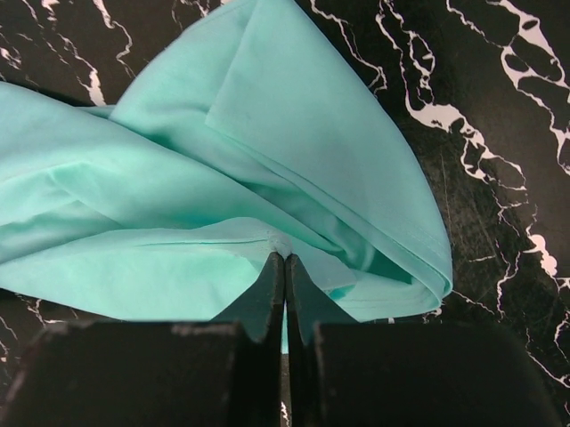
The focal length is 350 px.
(1) Please determine how far apart the spot at (x=290, y=160) and the spot at (x=233, y=336) are. (in m) Number only.
Solution: 0.197
(2) How far from the camera would you say the spot at (x=290, y=160) is (m)? Number only.
Solution: 0.227
(3) Not the pixel distance, the real one: how far is the spot at (x=109, y=197) from the spot at (x=514, y=331) (m)? Number only.
Solution: 0.294
(4) distance camera the spot at (x=514, y=331)
(in m) Number only.
Solution: 0.225
